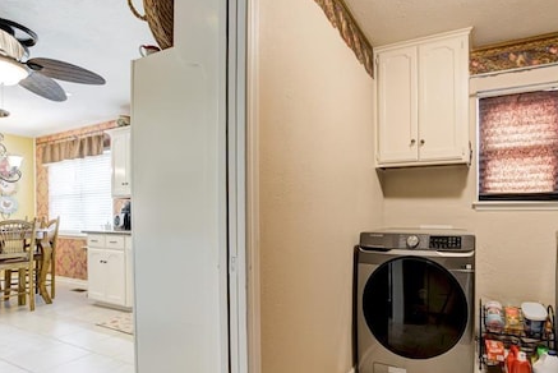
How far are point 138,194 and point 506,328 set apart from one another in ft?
7.60

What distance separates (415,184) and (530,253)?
3.13 ft

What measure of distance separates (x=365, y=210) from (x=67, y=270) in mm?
5265

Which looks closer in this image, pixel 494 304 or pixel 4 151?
pixel 494 304

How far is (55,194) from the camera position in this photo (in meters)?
5.79

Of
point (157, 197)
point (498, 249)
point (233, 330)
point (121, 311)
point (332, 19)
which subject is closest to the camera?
point (233, 330)

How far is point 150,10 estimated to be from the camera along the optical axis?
1560 millimetres

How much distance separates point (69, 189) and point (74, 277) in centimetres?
137

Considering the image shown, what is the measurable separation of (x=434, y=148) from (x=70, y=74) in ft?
9.16

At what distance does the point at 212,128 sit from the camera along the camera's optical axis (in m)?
1.33

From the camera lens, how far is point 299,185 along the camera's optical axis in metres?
1.44

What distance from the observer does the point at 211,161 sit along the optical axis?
1317 millimetres

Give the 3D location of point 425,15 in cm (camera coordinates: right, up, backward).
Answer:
(92, 104, -201)

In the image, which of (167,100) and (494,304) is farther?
(494,304)

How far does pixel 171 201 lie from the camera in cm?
142

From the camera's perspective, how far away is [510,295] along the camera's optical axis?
2084 mm

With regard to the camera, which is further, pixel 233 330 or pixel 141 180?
pixel 141 180

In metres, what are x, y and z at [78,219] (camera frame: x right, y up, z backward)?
(-3.01, -0.55, -5.47)

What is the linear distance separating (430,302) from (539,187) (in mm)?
1234

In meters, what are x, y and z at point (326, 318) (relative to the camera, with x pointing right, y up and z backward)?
(0.26, -0.70, -1.62)

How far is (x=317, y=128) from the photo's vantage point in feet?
5.24

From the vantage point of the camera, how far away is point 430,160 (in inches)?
84.7

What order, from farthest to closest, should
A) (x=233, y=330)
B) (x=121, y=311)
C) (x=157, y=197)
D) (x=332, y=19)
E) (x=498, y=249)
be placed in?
(x=121, y=311), (x=498, y=249), (x=332, y=19), (x=157, y=197), (x=233, y=330)
